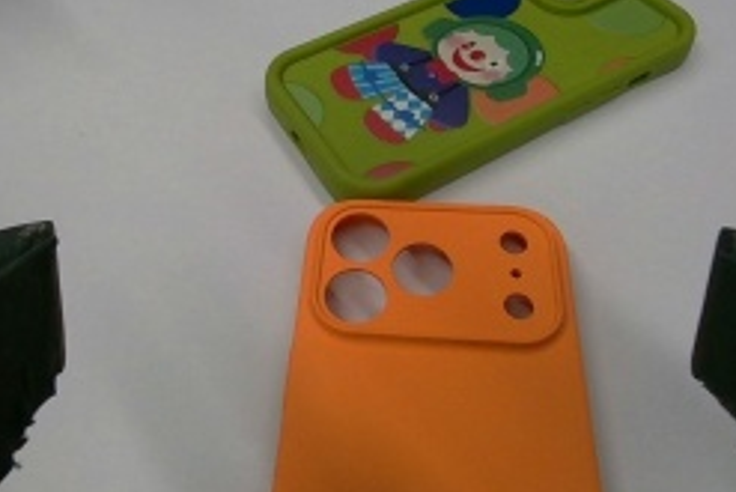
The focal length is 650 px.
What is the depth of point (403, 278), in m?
0.186
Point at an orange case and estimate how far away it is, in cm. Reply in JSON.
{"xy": [436, 457], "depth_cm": 15.2}
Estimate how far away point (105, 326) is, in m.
0.193
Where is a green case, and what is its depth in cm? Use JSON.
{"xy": [412, 96], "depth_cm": 22.4}
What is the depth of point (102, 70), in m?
0.263
